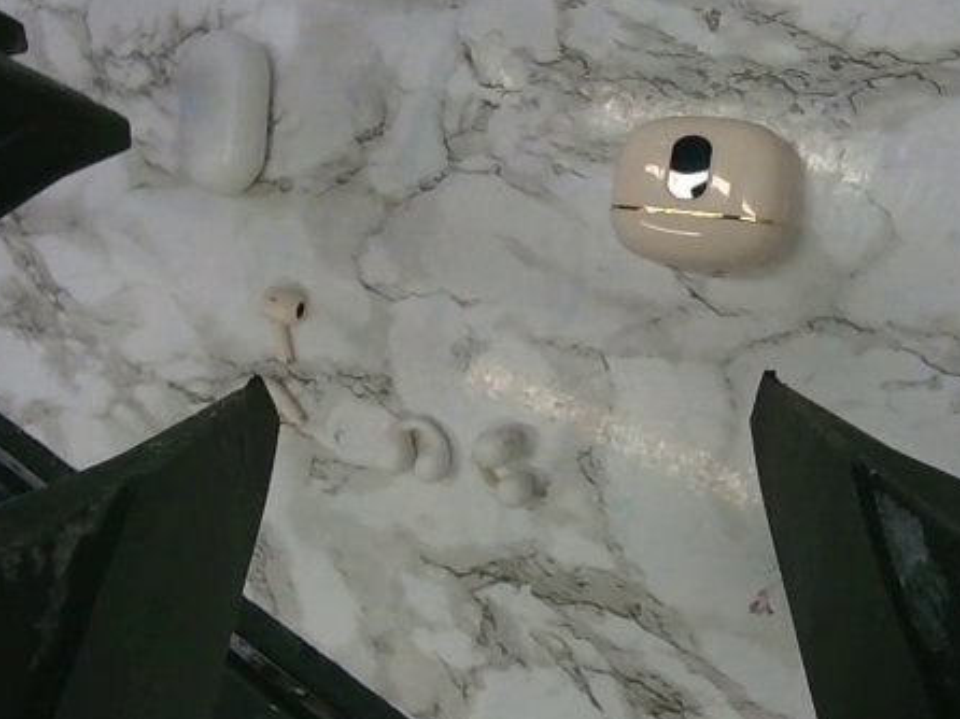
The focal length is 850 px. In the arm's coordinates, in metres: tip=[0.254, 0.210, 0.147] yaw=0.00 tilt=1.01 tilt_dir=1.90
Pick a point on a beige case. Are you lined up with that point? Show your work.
Beige case: at (720, 220)
Where the gripper would land if it went straight down: (722, 372)
Offset right in the picture ≈ 0.008 m
Offset up in the picture ≈ 0.044 m
Picture right, in the arm's axes = (cos(yaw), sin(yaw)) = (cos(0.00), sin(0.00)) = (1.000, 0.000)
Picture up, in the arm's axes = (-sin(yaw), cos(yaw)) = (0.000, 1.000)
Move = offset right × picture right + offset up × picture up = 0.008 × (1.000, 0.000) + 0.044 × (0.000, 1.000) = (0.008, 0.044) m
Target = tip + move = (0.254, 0.210) + (0.008, 0.044) = (0.262, 0.254) m
Length of the move = √(0.008² + 0.044²) = 0.045 m
Lined up (within 0.02 m)? 0.045 ≥ 0.02, so no
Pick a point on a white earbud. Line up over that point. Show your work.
White earbud: at (285, 302)
Where the gripper would land if it went straight down: (722, 372)
Offset right in the picture ≈ -0.175 m
Offset up in the picture ≈ 0.028 m
Picture right, in the arm's axes = (cos(yaw), sin(yaw)) = (cos(0.00), sin(0.00)) = (1.000, 0.000)
Picture up, in the arm's axes = (-sin(yaw), cos(yaw)) = (0.000, 1.000)
Move = offset right × picture right + offset up × picture up = -0.175 × (1.000, 0.000) + 0.028 × (0.000, 1.000) = (-0.175, 0.028) m
Target = tip + move = (0.254, 0.210) + (-0.175, 0.028) = (0.079, 0.238) m
Length of the move = √((-0.175)² + 0.028²) = 0.177 m
Lined up before moving (within 0.02 m)? 0.177 ≥ 0.02, so no
